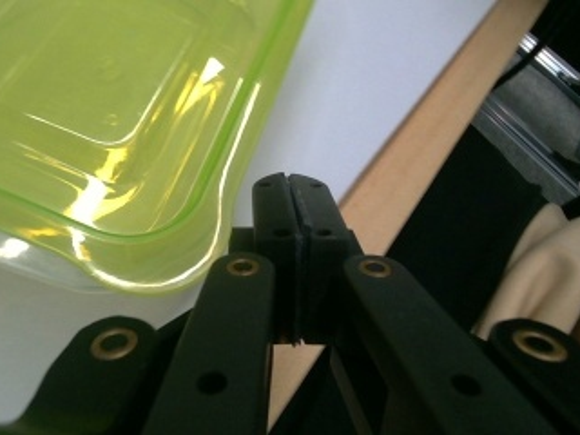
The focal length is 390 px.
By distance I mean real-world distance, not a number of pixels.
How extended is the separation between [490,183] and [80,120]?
1.094ft

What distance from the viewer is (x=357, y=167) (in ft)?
0.564

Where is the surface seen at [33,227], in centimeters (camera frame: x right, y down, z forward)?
(-8.0, 0.3, 11.6)

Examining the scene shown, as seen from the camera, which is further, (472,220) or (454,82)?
(472,220)

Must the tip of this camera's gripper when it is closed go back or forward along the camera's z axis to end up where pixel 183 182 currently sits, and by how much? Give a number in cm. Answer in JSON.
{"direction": "forward", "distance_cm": 2.9}

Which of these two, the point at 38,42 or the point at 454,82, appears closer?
the point at 38,42

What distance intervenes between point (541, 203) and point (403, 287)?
37.1cm

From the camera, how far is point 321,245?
8.4 cm

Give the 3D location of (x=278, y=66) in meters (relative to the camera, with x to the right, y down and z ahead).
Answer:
(-0.006, -0.067, 0.175)

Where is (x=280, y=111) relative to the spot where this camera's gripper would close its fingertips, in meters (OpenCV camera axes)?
(-0.001, -0.040, 0.059)

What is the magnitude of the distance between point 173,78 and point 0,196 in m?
0.076

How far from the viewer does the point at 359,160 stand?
174 millimetres

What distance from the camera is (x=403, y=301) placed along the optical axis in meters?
0.068

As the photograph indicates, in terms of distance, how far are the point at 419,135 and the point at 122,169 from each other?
0.513ft

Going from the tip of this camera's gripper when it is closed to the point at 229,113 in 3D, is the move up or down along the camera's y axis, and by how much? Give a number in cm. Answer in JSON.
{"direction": "up", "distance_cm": 3.8}

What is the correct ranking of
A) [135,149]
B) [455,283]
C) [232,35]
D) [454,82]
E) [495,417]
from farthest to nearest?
1. [455,283]
2. [454,82]
3. [232,35]
4. [135,149]
5. [495,417]

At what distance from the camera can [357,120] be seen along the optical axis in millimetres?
182

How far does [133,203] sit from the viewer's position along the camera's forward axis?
0.131 metres

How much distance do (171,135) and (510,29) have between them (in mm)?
262

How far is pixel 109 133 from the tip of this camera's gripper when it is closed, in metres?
0.067

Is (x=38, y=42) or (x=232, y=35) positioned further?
(x=232, y=35)

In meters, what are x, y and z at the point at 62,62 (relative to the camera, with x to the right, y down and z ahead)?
(-0.083, -0.057, 0.137)

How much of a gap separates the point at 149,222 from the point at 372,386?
89 mm

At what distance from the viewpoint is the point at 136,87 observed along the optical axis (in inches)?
5.68

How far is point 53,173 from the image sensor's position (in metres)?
0.123

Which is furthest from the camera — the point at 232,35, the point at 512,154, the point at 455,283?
the point at 512,154

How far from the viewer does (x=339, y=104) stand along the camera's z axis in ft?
0.594
